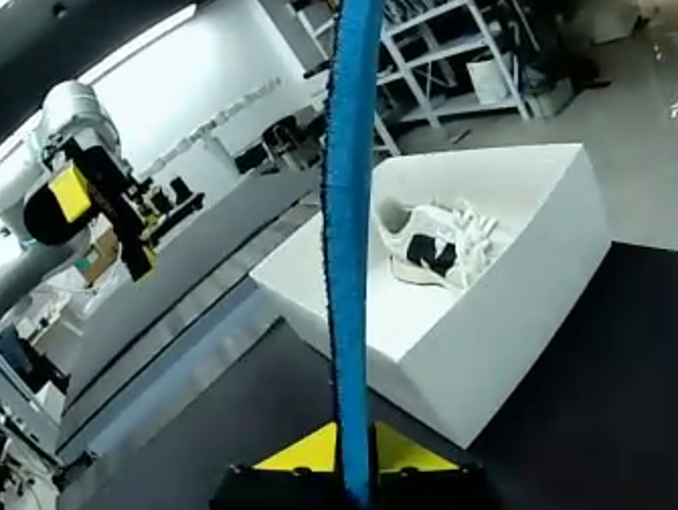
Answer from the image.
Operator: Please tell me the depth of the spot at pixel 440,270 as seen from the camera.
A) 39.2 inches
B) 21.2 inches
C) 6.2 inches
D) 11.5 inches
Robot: B
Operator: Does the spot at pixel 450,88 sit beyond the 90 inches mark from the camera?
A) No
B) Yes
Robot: B
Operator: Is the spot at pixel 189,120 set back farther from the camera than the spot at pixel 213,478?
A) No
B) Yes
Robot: B
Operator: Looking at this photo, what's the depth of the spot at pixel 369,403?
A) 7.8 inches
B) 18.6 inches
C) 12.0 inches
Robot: B
